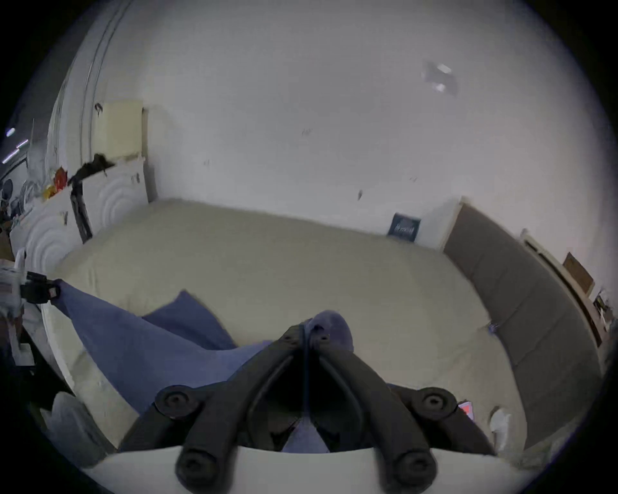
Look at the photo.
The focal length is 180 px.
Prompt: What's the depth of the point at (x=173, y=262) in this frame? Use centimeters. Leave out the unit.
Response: 54.2

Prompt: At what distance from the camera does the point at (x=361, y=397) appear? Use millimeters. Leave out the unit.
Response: 47

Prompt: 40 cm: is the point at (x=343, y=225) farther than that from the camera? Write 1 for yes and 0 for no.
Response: 1

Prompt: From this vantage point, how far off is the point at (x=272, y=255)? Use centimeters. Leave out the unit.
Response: 67.2

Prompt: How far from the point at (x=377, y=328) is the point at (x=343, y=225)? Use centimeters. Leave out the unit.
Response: 68.9

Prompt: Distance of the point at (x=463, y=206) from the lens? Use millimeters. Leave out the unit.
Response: 756

